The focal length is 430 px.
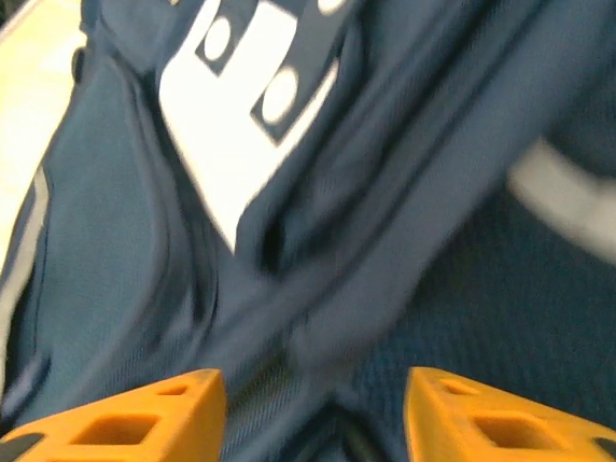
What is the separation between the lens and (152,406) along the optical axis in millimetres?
73

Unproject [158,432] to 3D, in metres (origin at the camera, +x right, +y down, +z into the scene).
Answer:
(-0.023, 0.031, 0.066)

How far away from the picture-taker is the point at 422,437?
0.085 metres

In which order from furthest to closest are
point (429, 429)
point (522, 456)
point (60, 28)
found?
point (60, 28), point (429, 429), point (522, 456)

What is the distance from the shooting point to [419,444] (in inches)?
3.48

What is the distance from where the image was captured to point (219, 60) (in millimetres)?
158

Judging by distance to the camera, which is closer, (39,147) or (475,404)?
(475,404)

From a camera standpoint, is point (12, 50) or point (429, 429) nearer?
point (429, 429)

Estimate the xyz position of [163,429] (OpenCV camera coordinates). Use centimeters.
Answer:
(-2.3, 3.1, 6.6)

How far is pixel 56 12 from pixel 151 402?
0.507 meters

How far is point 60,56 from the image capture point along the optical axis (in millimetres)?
435

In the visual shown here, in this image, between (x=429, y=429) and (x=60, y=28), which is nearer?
(x=429, y=429)

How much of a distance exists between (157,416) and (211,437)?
0.071ft

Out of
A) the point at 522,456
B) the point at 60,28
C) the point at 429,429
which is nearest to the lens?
the point at 522,456

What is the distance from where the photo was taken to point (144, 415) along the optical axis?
72mm

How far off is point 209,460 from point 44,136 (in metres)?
0.481

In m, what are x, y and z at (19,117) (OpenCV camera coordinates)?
(-0.343, -0.135, 0.507)

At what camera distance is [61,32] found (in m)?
0.433

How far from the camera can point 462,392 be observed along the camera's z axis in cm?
7.9

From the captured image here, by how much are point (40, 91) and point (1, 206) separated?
6.90 inches

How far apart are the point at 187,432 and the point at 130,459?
15mm

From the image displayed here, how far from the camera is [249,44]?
0.145 metres

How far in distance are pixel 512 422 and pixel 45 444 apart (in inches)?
2.92
